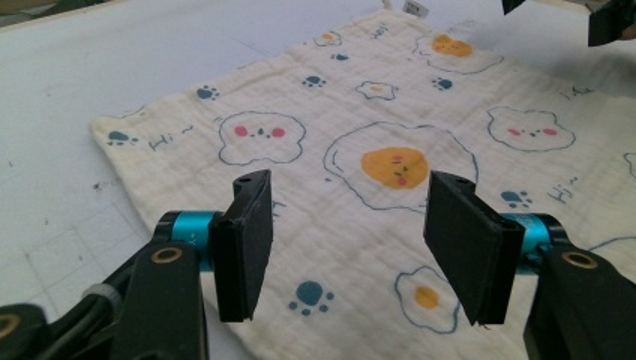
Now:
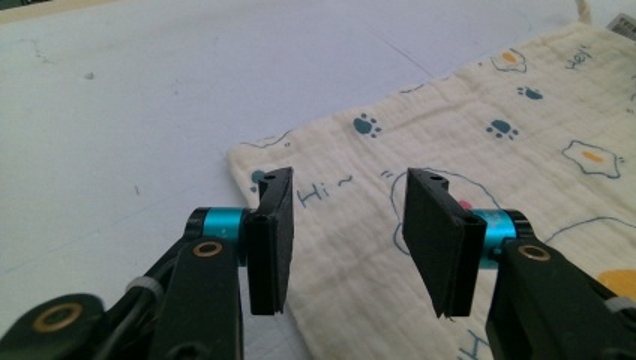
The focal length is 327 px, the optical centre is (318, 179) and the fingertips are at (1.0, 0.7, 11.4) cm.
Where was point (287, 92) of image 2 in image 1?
[145, 80]
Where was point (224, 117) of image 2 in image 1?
[89, 103]
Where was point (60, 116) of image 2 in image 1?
out of view
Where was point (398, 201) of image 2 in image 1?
[224, 133]
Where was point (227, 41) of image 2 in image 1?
[96, 53]
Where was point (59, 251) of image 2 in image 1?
out of view
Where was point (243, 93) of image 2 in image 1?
[108, 85]
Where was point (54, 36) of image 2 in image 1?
out of view
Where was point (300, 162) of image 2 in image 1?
[152, 123]
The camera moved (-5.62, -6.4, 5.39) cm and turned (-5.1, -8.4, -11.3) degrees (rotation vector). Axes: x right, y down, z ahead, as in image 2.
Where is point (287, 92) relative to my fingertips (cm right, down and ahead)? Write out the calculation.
Match in image 1: (145, 80)
Lens distortion: small
Corrected for the turn = (145, 80) rotated by (5.1, 8.4, 11.3) degrees = (222, 27)
Disparity in x = 222 − 287 = -65 px
Pixels from centre = 222 − 318 = -96 px
Depth = (focal length × move right − pixels from centre × move ahead) ÷ disparity = (327 × (-5.62) − (-96) × 5.39) ÷ (-65) = (-1837.74 − (-517.44)) ÷ (-65) = -1320.3 ÷ (-65) = 20.3 cm
Right of the camera = (x − centre x) × depth ÷ focal length = (287 − 318) × 20.3 ÷ 327 = -1.9 cm
Down from the camera = (y − centre y) × depth ÷ focal length = (92 − 179) × 20.3 ÷ 327 = -5.4 cm
From the fingertips = (right, down, depth) − fingertips = (-1.9, -5.4, 20.3) − (1.0, 0.7, 11.4) = (-2.9, -6.1, 8.9) cm
Is that point where the fingertips would close? no
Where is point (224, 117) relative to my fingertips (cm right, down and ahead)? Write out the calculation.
Match in image 1: (89, 103)
Lens distortion: small
Corrected for the turn = (89, 103) rotated by (5.1, 8.4, 11.3) degrees = (169, 42)
Disparity in y = 42 − 117 = -75 px
Pixels from centre = 42 − 179 = -137 px
Depth = (focal length × move down − pixels from centre × move ahead) ÷ disparity = (327 × (-6.4) − (-137) × 5.39) ÷ (-75) = (-2092.8 − (-738.43)) ÷ (-75) = -1354.37 ÷ (-75) = 18.1 cm
Right of the camera = (x − centre x) × depth ÷ focal length = (224 − 318) × 18.1 ÷ 327 = -5.2 cm
Down from the camera = (y − centre y) × depth ÷ focal length = (117 − 179) × 18.1 ÷ 327 = -3.4 cm
From the fingertips = (right, down, depth) − fingertips = (-5.2, -3.4, 18.1) − (1.0, 0.7, 11.4) = (-6.2, -4.1, 6.7) cm
Is that point where the fingertips would close? no
